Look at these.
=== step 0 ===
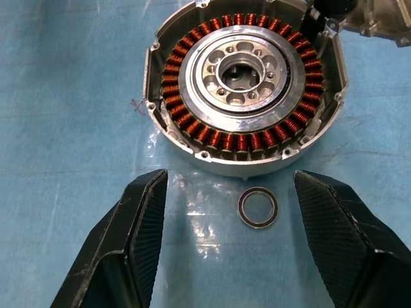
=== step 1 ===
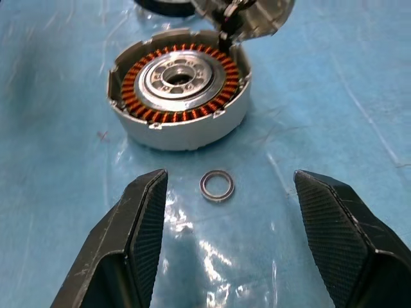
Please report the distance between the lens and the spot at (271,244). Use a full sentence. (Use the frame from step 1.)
From where the picture was taken, the spot at (271,244) is about 5.3 inches away.

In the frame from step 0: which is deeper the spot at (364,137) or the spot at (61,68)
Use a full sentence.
Depth comparison of the spot at (364,137) and the spot at (61,68): the farther is the spot at (61,68).

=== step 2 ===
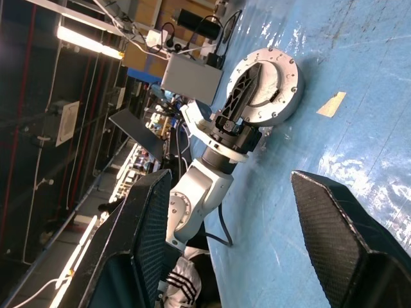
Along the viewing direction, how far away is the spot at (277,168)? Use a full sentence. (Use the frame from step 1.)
The spot at (277,168) has a depth from the camera of 6.2 inches.

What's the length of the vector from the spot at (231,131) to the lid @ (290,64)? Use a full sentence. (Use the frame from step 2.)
From the spot at (231,131) to the lid @ (290,64) it is 3.8 inches.

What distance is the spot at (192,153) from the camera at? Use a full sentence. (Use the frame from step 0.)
The spot at (192,153) appears at a camera distance of 4.4 inches.

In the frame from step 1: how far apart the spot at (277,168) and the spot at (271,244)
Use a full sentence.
The 3D distance between the spot at (277,168) and the spot at (271,244) comes to 1.9 inches.

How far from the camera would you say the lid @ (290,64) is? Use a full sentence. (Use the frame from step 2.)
The lid @ (290,64) has a depth from the camera of 10.5 inches.

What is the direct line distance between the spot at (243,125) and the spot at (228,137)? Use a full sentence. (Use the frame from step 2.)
Taking depth into account, the spot at (243,125) and the spot at (228,137) are 0.9 inches apart.

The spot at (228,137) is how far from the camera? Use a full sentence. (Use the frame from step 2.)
The z-distance from the camera to the spot at (228,137) is 11.5 inches.

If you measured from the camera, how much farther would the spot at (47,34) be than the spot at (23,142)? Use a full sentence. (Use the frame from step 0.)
The front-to-back separation from the spot at (23,142) back to the spot at (47,34) is 1.1 inches.

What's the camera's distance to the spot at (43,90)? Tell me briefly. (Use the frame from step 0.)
The spot at (43,90) sits 6.5 inches from the camera.

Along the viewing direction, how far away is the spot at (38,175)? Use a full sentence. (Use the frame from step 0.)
In camera coordinates, the spot at (38,175) has a depth of 5.8 inches.

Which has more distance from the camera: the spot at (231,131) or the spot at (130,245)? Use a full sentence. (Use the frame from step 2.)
Of the spot at (130,245) and the spot at (231,131), the more remote from the camera is the spot at (231,131).

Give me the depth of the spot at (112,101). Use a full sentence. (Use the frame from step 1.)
Seen from the camera, the spot at (112,101) lies at a depth of 6.1 inches.

